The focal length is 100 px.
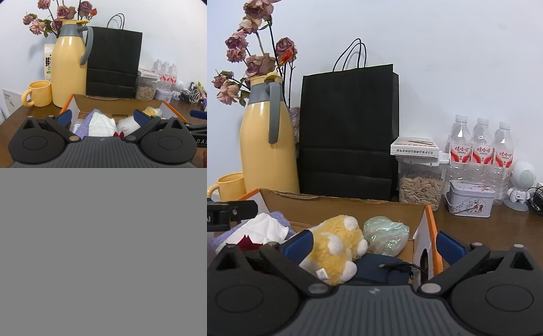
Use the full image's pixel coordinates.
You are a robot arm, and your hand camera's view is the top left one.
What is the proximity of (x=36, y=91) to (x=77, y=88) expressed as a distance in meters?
0.156

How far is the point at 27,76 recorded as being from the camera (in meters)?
0.575

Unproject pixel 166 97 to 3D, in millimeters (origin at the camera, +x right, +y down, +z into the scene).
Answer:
(345, 61, 445)

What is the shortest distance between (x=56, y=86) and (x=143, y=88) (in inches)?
14.96

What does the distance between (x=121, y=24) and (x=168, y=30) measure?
0.331 m

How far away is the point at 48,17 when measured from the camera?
17.17 inches

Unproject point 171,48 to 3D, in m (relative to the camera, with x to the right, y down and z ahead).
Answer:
(0.455, -0.249, 0.484)

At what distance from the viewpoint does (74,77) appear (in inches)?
12.07

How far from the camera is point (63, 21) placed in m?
0.264

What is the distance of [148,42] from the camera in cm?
48.5

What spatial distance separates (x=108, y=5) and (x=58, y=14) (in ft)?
1.052

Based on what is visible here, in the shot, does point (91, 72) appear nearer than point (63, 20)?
No

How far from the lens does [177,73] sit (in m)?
0.488

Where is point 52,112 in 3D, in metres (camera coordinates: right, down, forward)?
(-0.173, 0.091, 0.293)

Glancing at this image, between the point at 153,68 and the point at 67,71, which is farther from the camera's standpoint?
the point at 153,68

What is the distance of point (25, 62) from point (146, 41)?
849 mm

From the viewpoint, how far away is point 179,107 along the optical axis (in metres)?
0.417

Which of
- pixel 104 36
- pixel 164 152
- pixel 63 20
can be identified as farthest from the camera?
pixel 104 36

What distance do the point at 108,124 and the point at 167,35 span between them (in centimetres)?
63.0

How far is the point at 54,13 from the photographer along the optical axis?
0.429 metres

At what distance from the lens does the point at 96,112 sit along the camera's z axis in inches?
9.13

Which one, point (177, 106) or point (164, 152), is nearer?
point (164, 152)

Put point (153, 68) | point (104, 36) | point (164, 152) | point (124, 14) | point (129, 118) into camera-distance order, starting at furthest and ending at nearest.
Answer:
point (153, 68) → point (124, 14) → point (104, 36) → point (129, 118) → point (164, 152)
